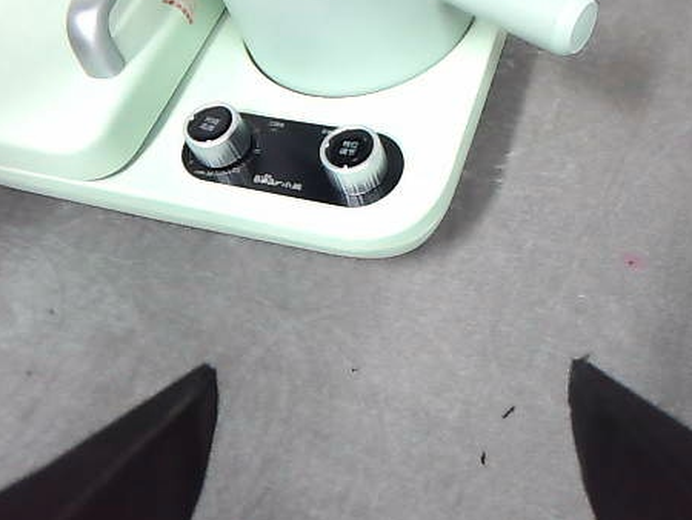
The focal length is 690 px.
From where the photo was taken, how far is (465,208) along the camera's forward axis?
41.3 centimetres

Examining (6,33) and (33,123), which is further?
(6,33)

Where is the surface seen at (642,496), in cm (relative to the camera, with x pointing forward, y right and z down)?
(9.1, 3.9, 3.1)

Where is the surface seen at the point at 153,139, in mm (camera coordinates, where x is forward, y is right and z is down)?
(421, -115, -73)

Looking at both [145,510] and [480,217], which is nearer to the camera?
[145,510]

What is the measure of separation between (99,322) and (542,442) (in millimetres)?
267

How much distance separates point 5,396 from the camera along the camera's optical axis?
42.4 centimetres

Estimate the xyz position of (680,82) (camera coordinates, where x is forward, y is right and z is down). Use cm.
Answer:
(41.9, 21.0, -11.1)

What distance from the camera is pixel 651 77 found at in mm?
425

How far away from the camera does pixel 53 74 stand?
1.376 ft

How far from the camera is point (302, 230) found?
1.213 ft

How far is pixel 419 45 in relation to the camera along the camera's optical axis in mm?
379

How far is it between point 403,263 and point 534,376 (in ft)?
0.32

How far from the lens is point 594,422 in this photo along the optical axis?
0.342ft

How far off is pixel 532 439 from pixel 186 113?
27.2 centimetres

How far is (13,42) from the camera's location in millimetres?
444

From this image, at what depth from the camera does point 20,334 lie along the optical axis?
1.457 feet

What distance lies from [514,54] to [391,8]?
0.468 ft

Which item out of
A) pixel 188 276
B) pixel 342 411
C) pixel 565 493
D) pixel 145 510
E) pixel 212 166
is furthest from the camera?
pixel 188 276

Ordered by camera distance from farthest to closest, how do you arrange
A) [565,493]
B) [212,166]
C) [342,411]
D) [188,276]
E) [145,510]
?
[188,276]
[212,166]
[342,411]
[565,493]
[145,510]

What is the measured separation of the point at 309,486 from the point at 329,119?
19.9 centimetres

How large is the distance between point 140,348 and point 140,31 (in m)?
0.19

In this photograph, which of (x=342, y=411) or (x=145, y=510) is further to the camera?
(x=342, y=411)
